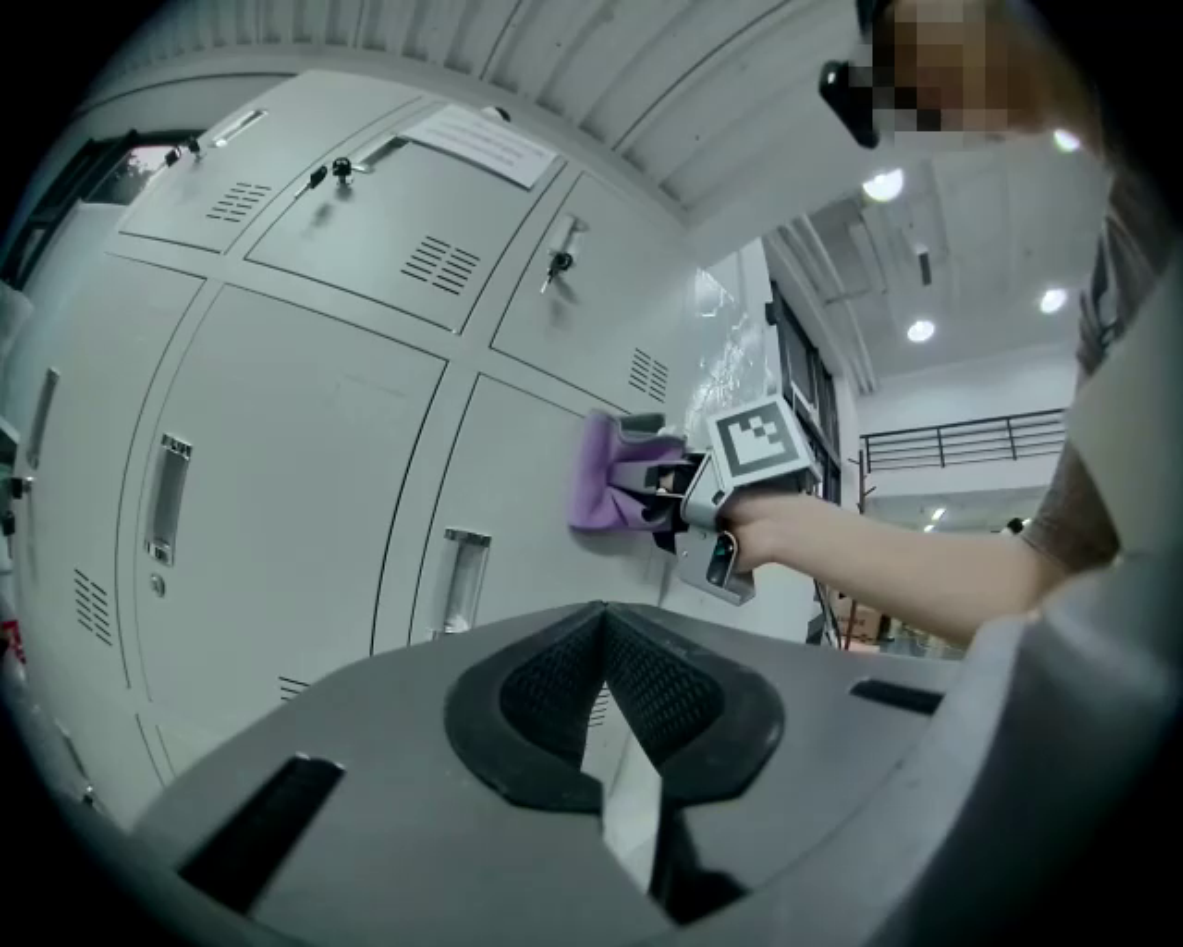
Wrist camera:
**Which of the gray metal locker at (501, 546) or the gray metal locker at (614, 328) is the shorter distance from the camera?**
gray metal locker at (501, 546)

